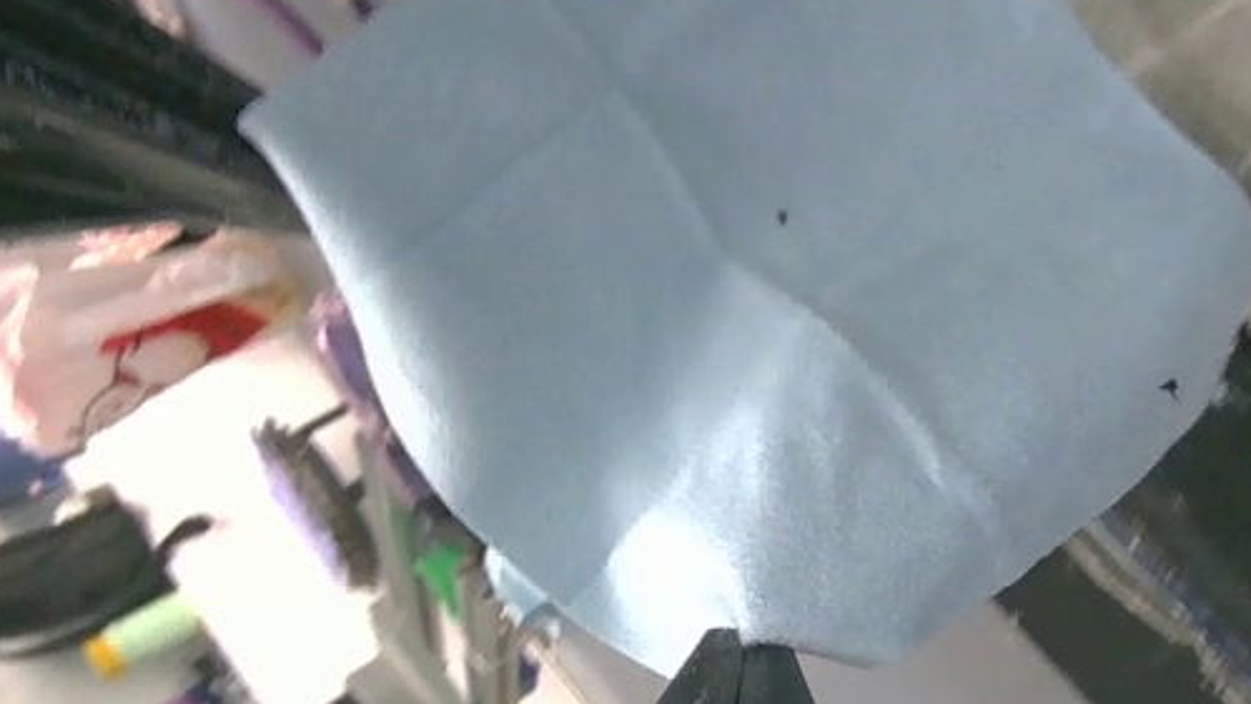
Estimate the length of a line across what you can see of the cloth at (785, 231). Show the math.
Real size ~ 13.3 cm
Opposite edges: (439, 487), (1074, 18)
Apparent size = sqrt((1074 - 439)**2 + (487 - 18)**2) = 789 px
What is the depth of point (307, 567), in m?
2.29
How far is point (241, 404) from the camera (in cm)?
237.4
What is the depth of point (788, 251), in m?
0.17
